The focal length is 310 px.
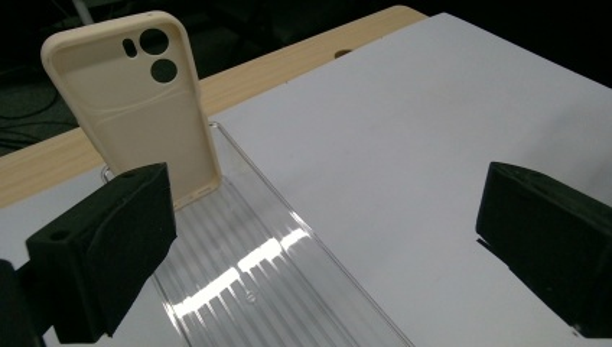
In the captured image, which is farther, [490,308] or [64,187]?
[64,187]

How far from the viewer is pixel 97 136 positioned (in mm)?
212

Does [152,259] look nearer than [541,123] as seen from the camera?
Yes

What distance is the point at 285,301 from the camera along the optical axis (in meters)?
0.25

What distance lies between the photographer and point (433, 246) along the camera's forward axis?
0.29 meters

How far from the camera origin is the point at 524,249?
0.248 ft

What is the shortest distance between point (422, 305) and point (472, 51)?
0.45 meters

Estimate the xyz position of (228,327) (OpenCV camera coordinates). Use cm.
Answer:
(-5.9, 11.7, 23.8)

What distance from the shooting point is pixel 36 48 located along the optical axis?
1.31 metres

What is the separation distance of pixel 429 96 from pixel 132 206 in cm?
43.9

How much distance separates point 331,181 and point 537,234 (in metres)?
0.26

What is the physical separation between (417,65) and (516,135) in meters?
0.17

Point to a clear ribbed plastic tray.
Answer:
[274,275]

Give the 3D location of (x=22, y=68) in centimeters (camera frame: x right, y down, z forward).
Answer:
(-120.0, -44.4, 131.9)

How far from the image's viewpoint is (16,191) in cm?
31.6

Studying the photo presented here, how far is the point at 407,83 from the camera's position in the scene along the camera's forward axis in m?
0.45

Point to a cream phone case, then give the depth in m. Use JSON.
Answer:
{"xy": [134, 101], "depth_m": 0.217}

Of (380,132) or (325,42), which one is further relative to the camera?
(325,42)

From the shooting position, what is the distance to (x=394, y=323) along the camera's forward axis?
249 millimetres
